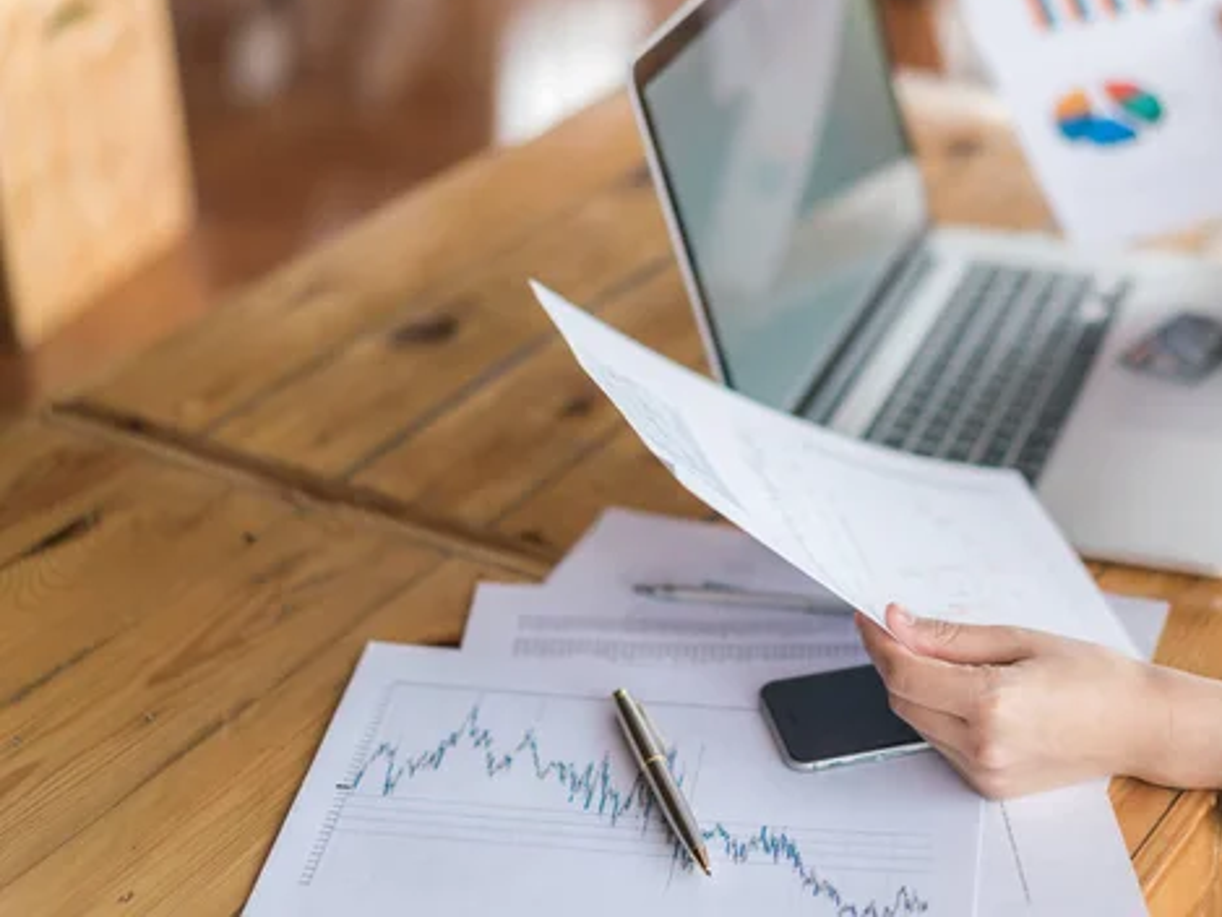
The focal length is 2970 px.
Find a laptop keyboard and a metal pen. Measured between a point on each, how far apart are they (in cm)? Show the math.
Laptop keyboard: at (999, 368), depth ≈ 164.6 cm
Metal pen: at (660, 777), depth ≈ 129.6 cm
Difference across the image ≈ 25.1 cm
Depth difference = 164.6 − 129.6 = 35.0 cm
Total distance = √(difference across the image² + depth difference²) = √(25.1² + 35.0²) = 43.1 cm
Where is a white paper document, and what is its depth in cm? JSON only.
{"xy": [686, 629], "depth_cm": 140.7}
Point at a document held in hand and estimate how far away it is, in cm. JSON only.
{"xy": [853, 498], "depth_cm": 141.5}
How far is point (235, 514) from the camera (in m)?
1.49
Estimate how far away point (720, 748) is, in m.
1.32
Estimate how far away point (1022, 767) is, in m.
1.29
